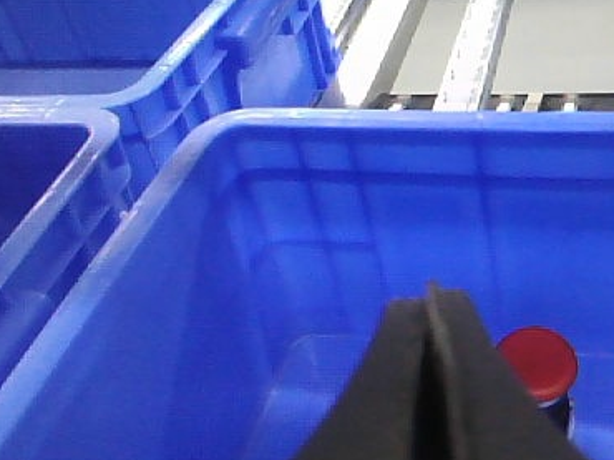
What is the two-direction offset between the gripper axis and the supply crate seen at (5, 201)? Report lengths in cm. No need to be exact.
25 to the left, 14 down
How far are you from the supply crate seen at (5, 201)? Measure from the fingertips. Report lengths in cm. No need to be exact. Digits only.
45
